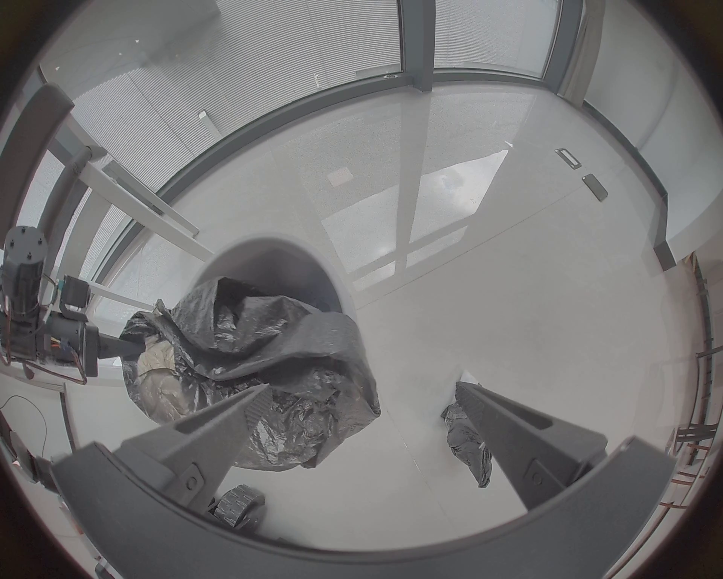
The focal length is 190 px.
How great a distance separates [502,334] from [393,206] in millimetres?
399

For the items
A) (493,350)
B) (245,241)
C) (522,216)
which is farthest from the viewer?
(522,216)

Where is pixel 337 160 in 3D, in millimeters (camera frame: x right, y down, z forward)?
(-77, -421, 563)

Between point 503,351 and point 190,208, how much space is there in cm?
116.7

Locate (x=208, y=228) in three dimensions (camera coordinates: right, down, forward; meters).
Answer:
(-0.545, -0.217, 0.563)

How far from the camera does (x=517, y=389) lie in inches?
12.20

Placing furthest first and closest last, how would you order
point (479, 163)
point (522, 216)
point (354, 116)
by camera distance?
point (354, 116) → point (479, 163) → point (522, 216)

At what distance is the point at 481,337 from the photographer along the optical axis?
0.36 meters

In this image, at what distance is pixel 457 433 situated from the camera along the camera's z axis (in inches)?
8.88

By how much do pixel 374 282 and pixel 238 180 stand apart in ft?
2.21

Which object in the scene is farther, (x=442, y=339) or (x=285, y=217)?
(x=285, y=217)

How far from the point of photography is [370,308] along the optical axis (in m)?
0.41

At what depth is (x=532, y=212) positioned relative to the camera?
421 millimetres

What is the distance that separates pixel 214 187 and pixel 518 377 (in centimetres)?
116.6

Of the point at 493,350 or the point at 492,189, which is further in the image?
the point at 492,189

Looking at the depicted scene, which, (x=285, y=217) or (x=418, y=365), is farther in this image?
(x=285, y=217)

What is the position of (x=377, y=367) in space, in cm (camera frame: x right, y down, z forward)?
(3.2, 15.4, 36.9)

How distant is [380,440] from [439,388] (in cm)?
15.6

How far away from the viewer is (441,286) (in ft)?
1.31

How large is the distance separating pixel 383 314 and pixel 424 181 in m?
0.39

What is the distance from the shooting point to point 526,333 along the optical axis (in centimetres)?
34.1

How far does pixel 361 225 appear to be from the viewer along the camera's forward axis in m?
0.47

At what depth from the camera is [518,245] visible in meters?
0.40
